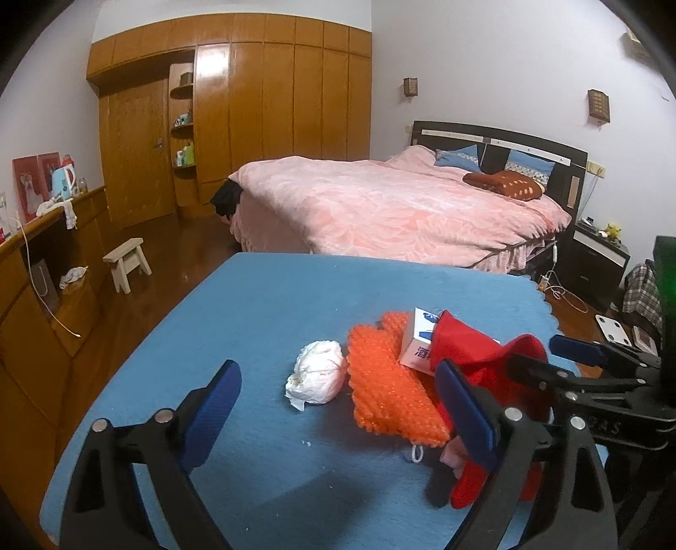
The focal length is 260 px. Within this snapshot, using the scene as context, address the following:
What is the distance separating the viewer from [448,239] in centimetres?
65.9

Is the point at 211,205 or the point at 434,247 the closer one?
the point at 434,247

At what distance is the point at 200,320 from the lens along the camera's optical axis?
31.0cm

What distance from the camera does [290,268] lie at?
1.421ft

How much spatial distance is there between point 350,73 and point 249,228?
2.840m

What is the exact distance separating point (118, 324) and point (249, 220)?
929mm

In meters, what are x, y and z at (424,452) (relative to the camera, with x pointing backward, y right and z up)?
(-0.173, 0.071, -0.133)

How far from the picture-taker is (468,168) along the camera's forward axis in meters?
1.812

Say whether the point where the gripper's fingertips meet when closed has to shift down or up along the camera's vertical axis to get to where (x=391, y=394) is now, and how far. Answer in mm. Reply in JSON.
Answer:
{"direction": "down", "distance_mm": 39}

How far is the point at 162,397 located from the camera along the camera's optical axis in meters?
0.203

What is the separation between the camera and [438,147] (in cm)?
224.1

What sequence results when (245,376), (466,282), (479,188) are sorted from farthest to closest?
(479,188) > (466,282) > (245,376)

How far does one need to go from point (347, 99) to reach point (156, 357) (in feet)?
11.651

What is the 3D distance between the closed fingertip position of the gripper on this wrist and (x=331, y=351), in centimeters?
8.3

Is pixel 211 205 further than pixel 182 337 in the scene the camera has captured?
Yes

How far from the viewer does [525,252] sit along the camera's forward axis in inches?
39.04

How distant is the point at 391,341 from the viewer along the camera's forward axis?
0.235 meters

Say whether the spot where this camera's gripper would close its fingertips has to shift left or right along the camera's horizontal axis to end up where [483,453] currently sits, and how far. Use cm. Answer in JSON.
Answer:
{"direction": "right", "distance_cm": 4.8}

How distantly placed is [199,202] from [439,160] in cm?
253.3

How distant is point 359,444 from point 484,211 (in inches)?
35.41

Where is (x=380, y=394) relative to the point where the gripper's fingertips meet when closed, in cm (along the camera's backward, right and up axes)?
(-3.3, 2.9, -3.6)

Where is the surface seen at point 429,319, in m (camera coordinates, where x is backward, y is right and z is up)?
(-0.229, 0.084, -0.029)

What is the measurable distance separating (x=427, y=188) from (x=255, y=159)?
2253 millimetres

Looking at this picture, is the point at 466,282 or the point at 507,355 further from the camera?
the point at 466,282

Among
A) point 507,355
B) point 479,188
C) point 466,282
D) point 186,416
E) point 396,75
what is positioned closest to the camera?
point 186,416

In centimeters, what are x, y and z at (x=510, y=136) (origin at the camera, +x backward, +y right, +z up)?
(-157.5, 148.4, 130.9)

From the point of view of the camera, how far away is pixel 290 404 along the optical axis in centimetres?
21.6
